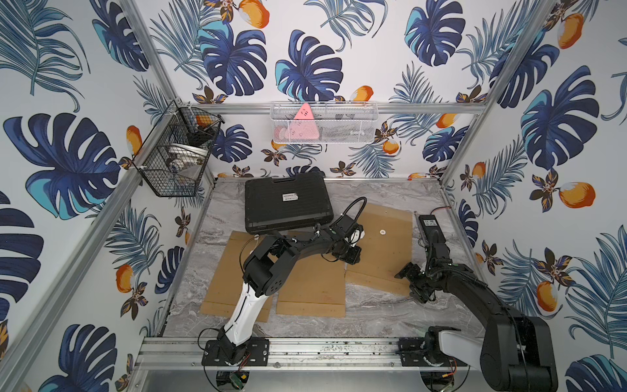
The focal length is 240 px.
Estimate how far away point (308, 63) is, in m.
0.836
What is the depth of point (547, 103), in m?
0.712
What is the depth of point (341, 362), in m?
0.752
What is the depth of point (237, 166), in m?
1.234
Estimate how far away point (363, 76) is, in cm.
87.6
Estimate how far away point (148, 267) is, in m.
0.808
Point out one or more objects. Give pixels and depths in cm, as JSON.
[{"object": "black power adapter brick", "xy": [430, 223], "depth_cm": 104.4}, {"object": "pink triangular power strip", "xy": [303, 126], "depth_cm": 93.1}, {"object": "black wire basket", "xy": [170, 160], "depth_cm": 85.3}]
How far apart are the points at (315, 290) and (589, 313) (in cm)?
72.5
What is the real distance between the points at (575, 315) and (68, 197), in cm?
124.2
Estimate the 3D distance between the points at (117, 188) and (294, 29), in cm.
69.9
